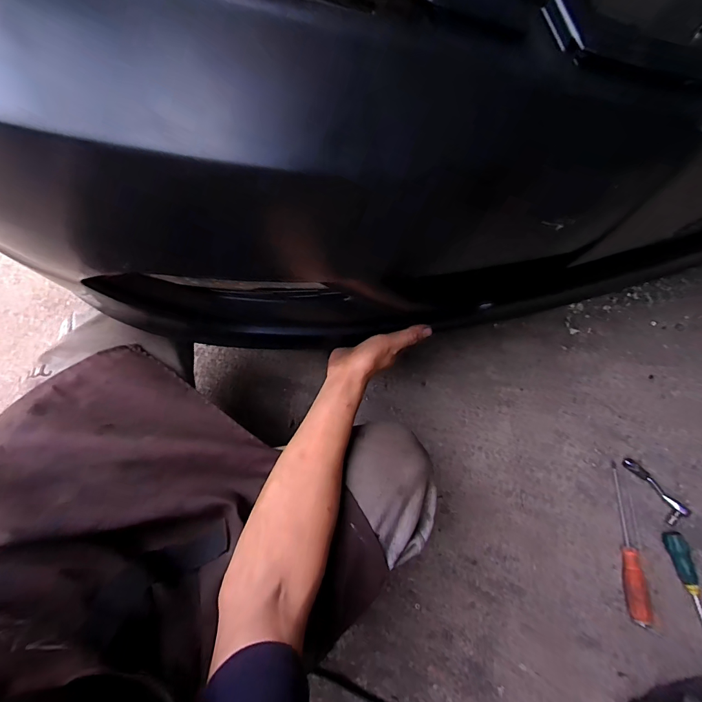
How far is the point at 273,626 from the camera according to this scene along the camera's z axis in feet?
0.990

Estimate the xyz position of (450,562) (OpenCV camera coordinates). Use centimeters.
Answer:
(17.8, 37.7, 68.5)

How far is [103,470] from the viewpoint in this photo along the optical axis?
41.8cm

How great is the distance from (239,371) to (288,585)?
1.764 ft

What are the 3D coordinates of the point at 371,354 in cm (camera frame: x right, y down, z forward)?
(2.5, 0.4, 48.0)

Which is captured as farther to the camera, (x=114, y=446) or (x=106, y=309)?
(x=106, y=309)

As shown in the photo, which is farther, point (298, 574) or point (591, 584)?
point (591, 584)

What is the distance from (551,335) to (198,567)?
0.779 meters

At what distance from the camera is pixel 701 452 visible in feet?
2.457

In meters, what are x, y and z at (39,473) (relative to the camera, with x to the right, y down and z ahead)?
(-0.326, 0.128, 0.401)

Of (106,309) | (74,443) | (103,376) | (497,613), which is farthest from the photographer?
(497,613)

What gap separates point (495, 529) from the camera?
0.701 meters

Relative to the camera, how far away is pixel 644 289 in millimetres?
876

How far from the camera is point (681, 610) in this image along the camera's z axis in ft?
2.114

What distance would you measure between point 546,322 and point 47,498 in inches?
35.14

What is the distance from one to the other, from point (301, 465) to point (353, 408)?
95mm

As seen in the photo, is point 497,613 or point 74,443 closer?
point 74,443

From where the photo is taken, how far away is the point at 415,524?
45.2 cm

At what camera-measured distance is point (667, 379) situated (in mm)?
781

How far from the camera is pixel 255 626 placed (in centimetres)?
30.0

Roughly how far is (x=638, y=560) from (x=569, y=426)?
0.789ft

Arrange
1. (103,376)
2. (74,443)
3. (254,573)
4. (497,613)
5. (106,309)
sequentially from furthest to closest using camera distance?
(497,613), (106,309), (103,376), (74,443), (254,573)

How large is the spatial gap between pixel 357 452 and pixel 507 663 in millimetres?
482
